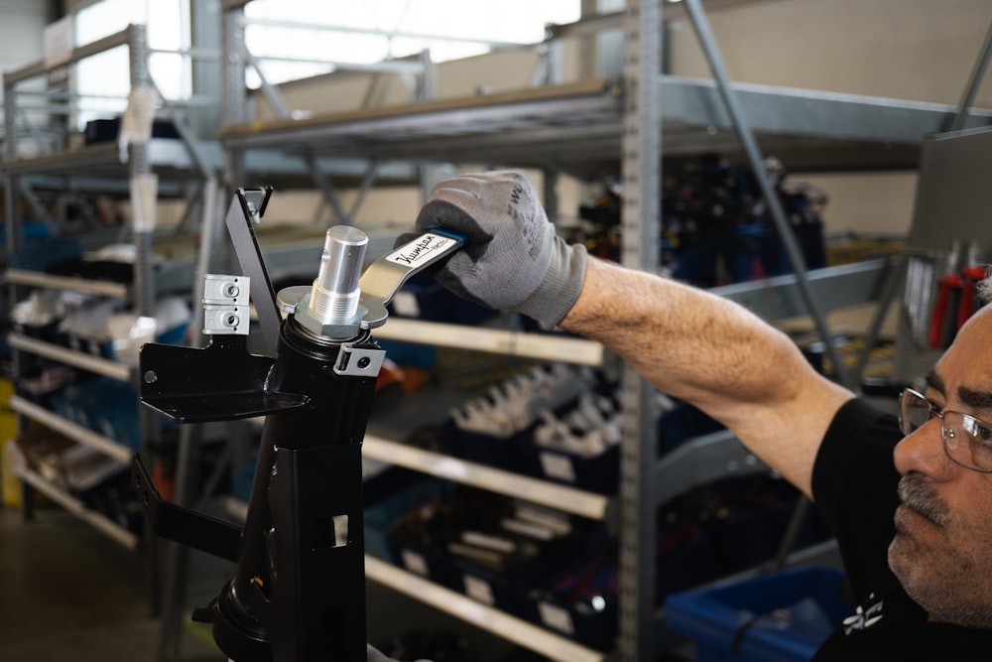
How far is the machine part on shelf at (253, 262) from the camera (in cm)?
76.2
